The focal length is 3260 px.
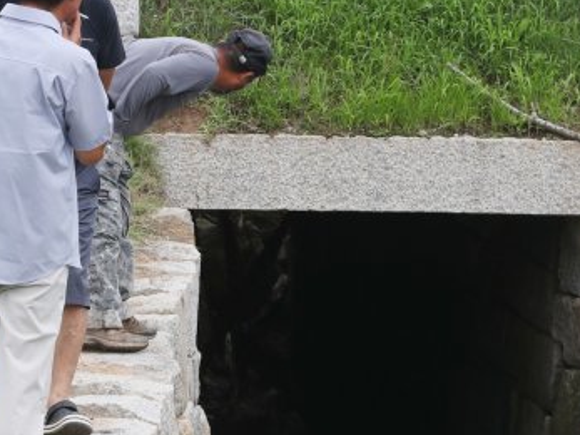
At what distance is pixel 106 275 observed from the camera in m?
11.8

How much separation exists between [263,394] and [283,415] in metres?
0.31

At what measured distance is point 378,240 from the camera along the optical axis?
22.7 meters

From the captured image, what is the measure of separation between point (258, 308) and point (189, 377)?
396 inches

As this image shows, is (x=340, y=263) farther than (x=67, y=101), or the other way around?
(x=340, y=263)

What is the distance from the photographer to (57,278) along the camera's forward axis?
818 cm

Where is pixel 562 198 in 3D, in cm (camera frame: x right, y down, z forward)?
(132, -9, 1575)

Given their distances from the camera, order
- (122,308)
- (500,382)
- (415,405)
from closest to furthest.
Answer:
(122,308), (500,382), (415,405)

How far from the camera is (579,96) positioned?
643 inches

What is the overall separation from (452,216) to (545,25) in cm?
372

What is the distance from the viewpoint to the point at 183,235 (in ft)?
50.8

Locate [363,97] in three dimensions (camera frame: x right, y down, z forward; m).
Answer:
(0.36, -0.58, 15.97)

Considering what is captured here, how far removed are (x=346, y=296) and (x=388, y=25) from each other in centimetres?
655

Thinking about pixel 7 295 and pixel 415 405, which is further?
pixel 415 405

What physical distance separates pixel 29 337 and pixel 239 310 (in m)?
16.0

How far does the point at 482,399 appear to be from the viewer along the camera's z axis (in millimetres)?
19197

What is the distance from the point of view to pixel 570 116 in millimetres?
16162

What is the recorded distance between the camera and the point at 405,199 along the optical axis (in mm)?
15813

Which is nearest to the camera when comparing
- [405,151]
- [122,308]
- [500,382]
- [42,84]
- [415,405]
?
[42,84]

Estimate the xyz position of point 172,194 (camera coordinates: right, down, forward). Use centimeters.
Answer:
(-57, -11, 1593)

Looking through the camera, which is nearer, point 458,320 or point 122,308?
point 122,308

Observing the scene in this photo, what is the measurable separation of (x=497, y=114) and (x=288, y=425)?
25.8 feet

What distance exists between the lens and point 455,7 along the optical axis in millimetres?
17233
